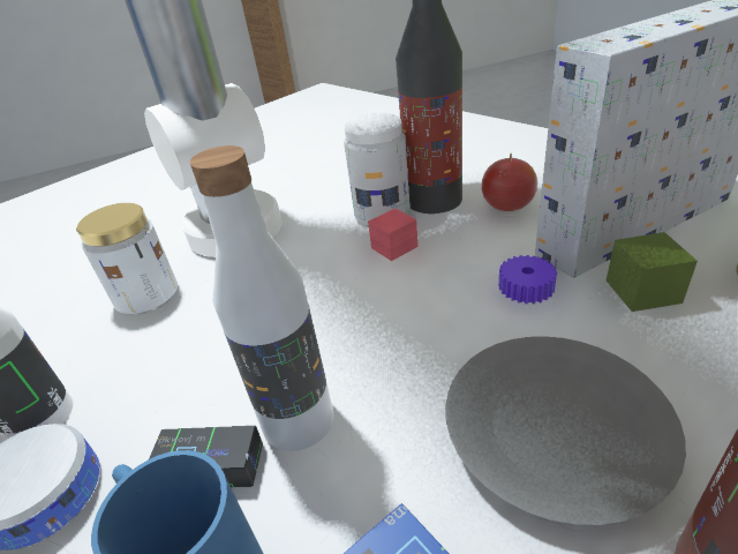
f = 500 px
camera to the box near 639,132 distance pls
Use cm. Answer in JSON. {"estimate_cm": 45.5}
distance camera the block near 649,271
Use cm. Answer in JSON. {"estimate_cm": 44.5}
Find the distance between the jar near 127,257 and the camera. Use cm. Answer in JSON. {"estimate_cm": 50.7}
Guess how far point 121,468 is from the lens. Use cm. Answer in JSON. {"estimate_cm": 30.0}
